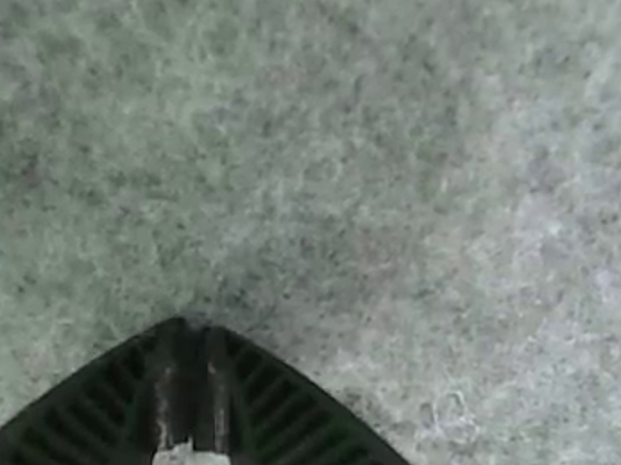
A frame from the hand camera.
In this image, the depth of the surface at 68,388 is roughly 109 millimetres.
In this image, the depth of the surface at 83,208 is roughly 134 millimetres.
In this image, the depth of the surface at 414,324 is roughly 154 millimetres.
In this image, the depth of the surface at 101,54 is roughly 128 millimetres.
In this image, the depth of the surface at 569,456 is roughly 169 millimetres.
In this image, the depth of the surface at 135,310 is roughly 141 millimetres.
